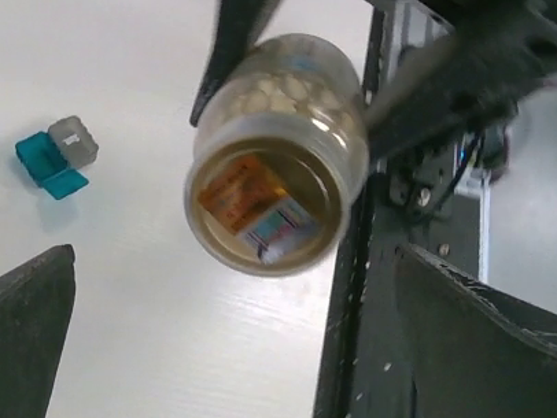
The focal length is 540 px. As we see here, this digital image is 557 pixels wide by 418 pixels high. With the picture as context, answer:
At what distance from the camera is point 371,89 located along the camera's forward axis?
0.58m

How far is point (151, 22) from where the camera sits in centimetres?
51.6

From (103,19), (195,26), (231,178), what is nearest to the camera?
(231,178)

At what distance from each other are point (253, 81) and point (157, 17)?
1.349ft

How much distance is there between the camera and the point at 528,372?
0.08 meters

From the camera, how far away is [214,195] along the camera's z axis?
0.13 meters

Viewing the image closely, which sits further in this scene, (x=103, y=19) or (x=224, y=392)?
(x=103, y=19)

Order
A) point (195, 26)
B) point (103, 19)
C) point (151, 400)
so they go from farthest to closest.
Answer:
point (195, 26)
point (103, 19)
point (151, 400)

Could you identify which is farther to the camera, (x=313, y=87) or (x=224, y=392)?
(x=224, y=392)

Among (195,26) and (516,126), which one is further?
(516,126)

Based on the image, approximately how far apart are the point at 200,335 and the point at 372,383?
0.15 metres

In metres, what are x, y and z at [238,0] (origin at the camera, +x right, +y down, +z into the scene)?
(-0.013, -0.065, 0.164)

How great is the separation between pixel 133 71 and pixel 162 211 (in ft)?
0.46

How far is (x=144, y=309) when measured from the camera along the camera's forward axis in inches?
16.76

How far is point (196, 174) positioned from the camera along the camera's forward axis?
0.13 metres

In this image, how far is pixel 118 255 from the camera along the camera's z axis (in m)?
0.43

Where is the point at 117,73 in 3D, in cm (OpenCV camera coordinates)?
(-15.0, -12.6, 48.6)

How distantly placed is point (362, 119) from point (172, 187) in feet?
1.02

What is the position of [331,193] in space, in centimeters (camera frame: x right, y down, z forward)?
(1.2, -0.4, 12.9)

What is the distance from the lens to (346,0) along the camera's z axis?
61.2 cm

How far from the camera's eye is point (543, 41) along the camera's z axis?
0.13 meters

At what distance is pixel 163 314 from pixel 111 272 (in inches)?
2.14

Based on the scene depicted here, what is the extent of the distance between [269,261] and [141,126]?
371 millimetres
